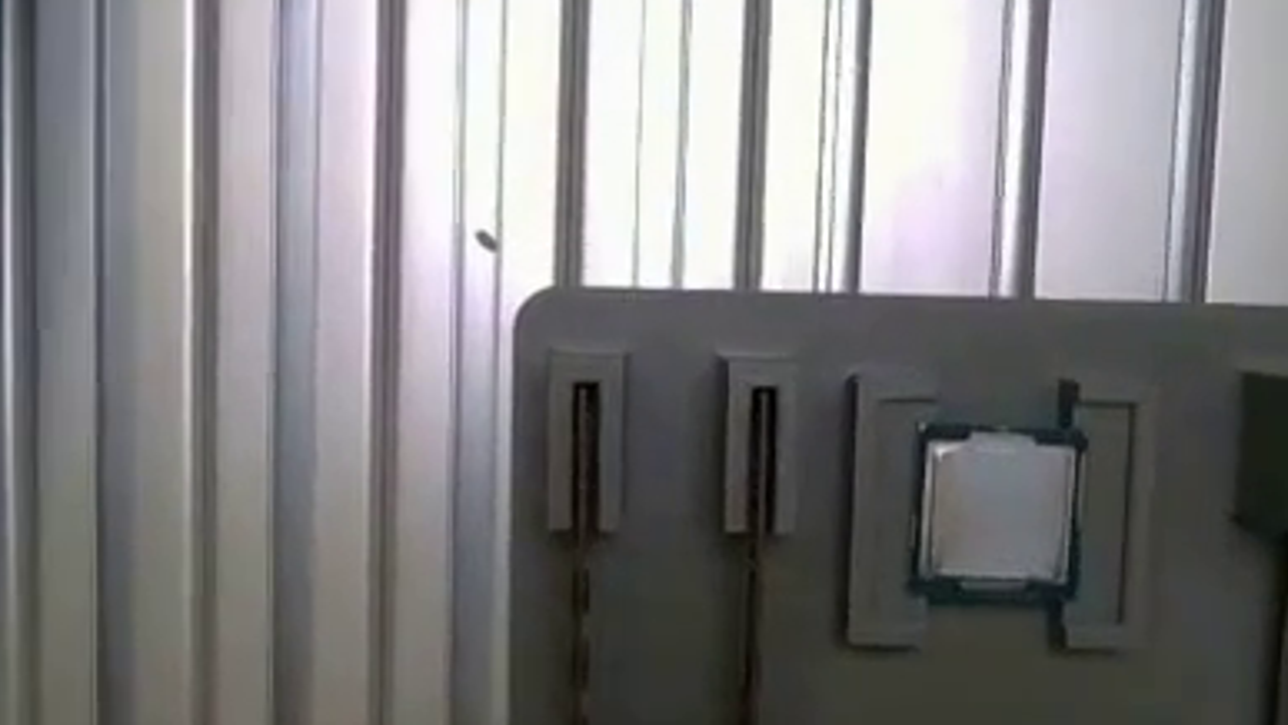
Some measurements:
Along the image's vertical axis, the square silver processor is displaced from the grey parts tray at column 1149, row 354 in this direction: down.
To be in the horizontal centre of the wrist-camera image, the square silver processor would need to be nudged to the left.
the way the grey parts tray at column 1149, row 354 has to move sideways to be horizontally centred in the shot: left.
